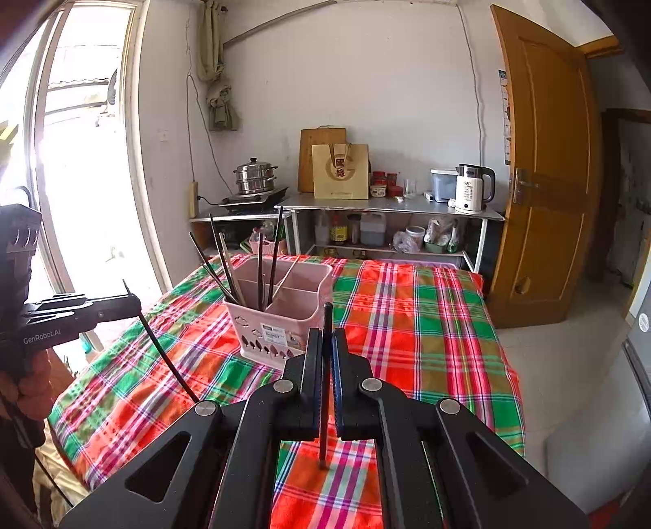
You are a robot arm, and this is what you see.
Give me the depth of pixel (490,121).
1.115 meters

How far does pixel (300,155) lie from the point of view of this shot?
1.545 meters

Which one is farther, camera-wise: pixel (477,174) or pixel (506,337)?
Pixel (506,337)

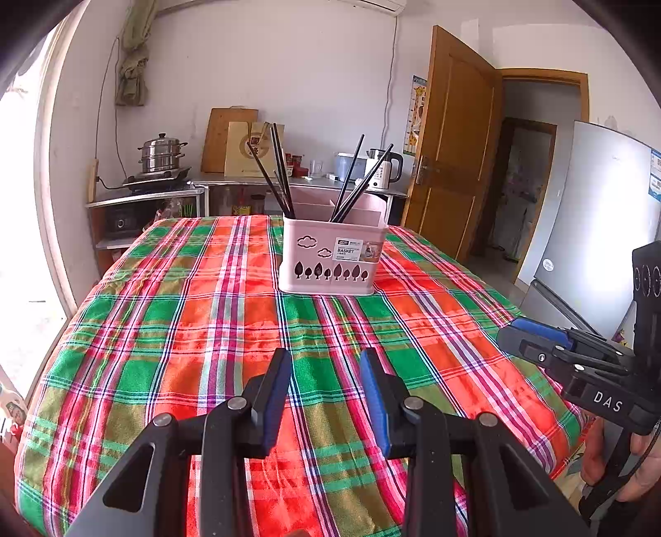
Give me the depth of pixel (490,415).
0.063 meters

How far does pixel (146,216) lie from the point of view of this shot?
1.108 meters

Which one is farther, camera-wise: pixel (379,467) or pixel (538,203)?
Pixel (538,203)

